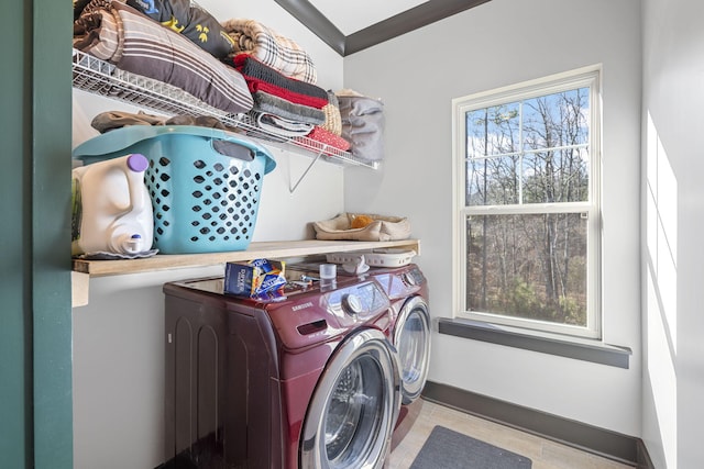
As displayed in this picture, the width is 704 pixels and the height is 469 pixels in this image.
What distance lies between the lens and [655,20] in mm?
1236

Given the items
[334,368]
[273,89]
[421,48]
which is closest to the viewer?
[334,368]

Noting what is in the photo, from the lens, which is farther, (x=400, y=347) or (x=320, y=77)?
(x=320, y=77)

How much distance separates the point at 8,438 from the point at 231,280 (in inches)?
25.2

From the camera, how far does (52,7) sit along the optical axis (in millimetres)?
513

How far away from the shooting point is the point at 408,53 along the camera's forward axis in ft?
7.10

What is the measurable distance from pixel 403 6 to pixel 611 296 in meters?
2.14

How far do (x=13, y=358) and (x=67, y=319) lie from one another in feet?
0.27

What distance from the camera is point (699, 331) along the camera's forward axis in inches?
33.0

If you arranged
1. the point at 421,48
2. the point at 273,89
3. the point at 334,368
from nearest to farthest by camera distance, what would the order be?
the point at 334,368
the point at 273,89
the point at 421,48

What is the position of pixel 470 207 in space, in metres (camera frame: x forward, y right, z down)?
(2.02, 0.77, -0.18)

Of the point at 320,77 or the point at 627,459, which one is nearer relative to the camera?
the point at 627,459

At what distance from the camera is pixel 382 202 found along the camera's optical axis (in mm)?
2281

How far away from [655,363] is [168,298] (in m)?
2.01

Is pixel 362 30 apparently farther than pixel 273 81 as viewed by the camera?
Yes

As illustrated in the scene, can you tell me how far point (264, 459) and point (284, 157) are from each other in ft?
5.02

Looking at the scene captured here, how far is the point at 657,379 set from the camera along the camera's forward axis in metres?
1.26

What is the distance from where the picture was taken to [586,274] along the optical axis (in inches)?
65.7

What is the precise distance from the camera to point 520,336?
5.79 ft

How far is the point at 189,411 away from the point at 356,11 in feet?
8.13

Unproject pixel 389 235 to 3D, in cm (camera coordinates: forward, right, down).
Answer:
(193, 23, 1)

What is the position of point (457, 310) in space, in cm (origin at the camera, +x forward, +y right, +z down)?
(204, 69, 50)

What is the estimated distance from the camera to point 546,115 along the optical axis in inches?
71.1
